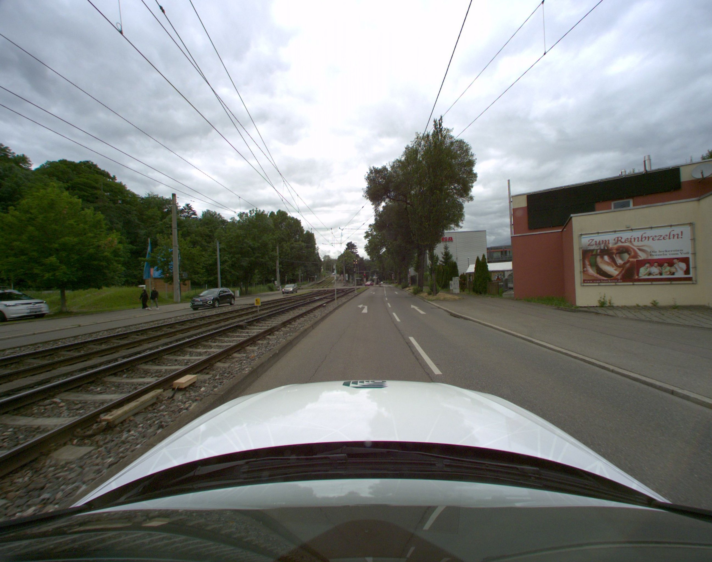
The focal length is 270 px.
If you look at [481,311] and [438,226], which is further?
[438,226]

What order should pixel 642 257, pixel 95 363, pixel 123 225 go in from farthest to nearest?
1. pixel 123 225
2. pixel 642 257
3. pixel 95 363

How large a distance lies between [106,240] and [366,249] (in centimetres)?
5387

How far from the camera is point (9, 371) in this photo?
17.5ft

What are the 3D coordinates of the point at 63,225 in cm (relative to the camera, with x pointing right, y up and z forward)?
(-1974, 351, 1769)

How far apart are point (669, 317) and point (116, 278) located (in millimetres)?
30552

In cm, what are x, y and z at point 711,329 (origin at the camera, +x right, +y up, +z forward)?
(852, -121, 648)

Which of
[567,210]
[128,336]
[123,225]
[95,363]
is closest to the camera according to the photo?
[95,363]

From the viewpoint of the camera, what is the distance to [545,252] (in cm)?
1556

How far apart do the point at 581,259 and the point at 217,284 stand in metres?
38.8

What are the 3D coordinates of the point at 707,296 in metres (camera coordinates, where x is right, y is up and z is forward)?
(12.10, -0.58, 9.30)

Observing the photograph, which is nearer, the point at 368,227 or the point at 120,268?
the point at 120,268

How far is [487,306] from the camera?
14.3 m

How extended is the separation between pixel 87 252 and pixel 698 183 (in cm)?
3607

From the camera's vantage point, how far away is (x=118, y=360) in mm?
5517

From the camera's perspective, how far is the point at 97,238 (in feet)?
64.8

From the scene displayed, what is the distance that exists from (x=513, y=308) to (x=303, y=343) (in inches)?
415

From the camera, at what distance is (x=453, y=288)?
27842 millimetres

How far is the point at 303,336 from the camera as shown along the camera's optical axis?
7311 mm

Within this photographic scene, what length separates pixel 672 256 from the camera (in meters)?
9.93

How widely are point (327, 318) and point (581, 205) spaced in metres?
17.0

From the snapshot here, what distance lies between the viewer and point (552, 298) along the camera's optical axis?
47.9 ft

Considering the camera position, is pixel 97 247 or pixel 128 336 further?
pixel 97 247
